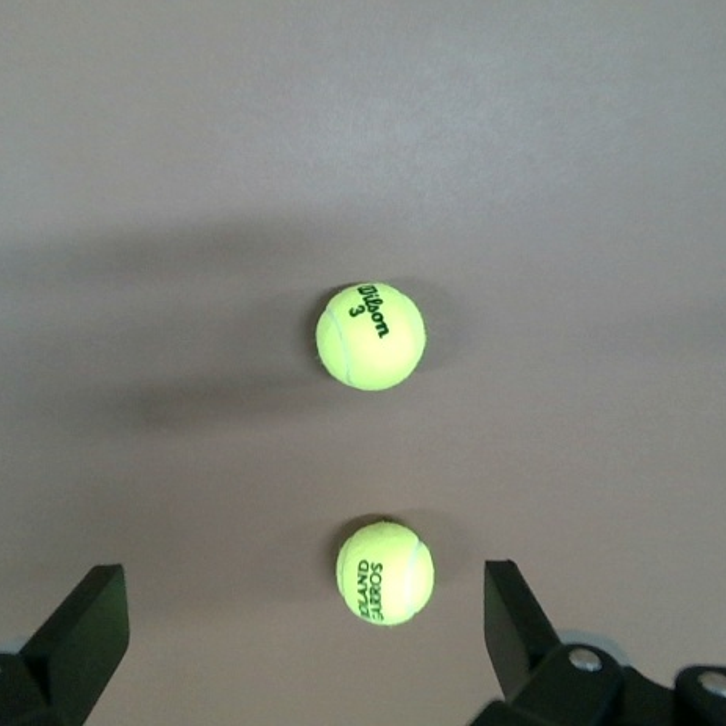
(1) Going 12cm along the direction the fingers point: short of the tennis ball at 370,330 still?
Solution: Yes
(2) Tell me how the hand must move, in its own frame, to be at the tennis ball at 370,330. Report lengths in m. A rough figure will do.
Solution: Move 0.03m right, 0.05m up and 0.20m forward.
